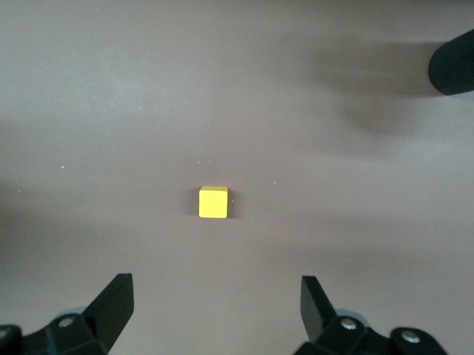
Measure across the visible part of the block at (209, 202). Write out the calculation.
True size ≈ 5.0 cm
Edge pixels: (199, 202), (227, 202)
Size in pixels = 227 - 199 = 28 px
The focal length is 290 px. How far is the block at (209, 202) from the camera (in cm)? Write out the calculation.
Depth = focal length * true size / size in pixels = 290 * 5.0 / 28 = 51.8 cm
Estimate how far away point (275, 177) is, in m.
0.554
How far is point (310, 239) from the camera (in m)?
0.571
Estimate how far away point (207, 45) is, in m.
0.520
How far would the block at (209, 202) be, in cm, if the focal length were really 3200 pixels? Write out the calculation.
Depth = focal length * true size / size in pixels = 3200 * 5.0 / 28 = 571.4 cm
